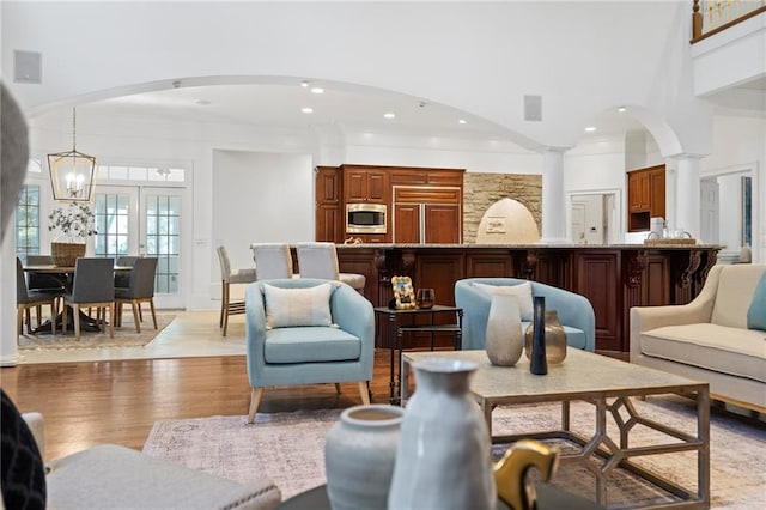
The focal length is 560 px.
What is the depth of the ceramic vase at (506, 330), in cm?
247.3
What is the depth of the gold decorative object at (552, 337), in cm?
252.7
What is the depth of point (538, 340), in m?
2.34
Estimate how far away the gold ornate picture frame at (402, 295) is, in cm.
385.2
